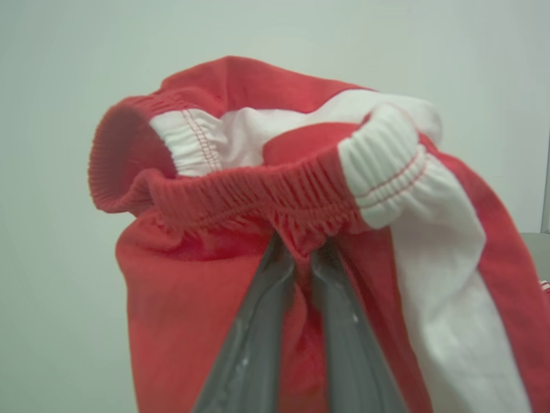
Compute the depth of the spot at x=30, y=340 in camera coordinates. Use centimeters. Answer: Roughly 47.9 cm from the viewpoint.
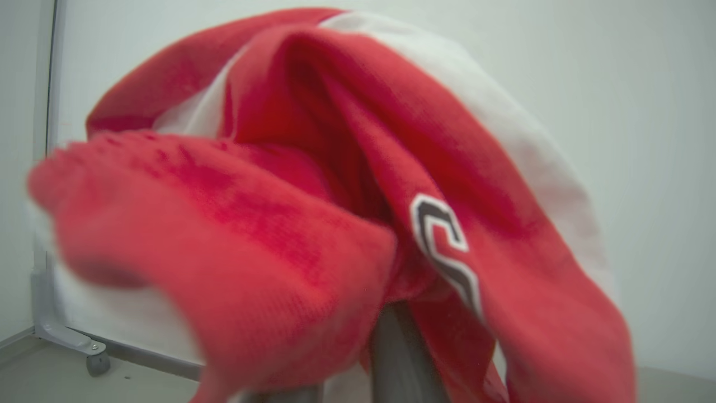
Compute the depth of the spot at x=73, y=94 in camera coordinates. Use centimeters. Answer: Roughly 61.4 cm from the viewpoint.
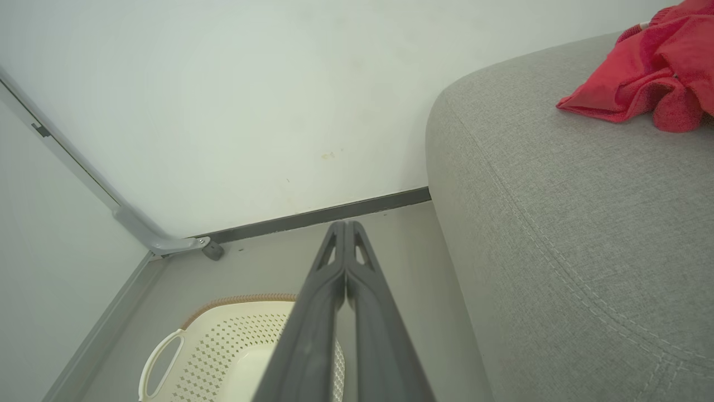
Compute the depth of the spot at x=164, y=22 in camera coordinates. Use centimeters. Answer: Roughly 49.6 cm from the viewpoint.
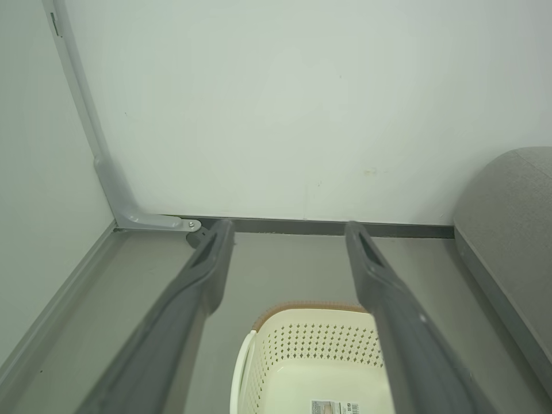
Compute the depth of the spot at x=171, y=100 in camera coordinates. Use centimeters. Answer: Roughly 62.5 cm from the viewpoint.
